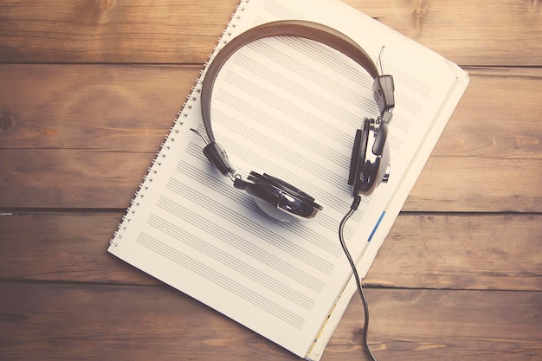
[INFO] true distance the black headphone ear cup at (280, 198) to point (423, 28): 24.3 centimeters
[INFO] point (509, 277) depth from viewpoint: 76.7 centimeters
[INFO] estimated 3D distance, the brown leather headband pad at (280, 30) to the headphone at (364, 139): 14.3 centimeters
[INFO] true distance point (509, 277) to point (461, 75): 20.7 centimeters
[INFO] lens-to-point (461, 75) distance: 76.6 centimeters
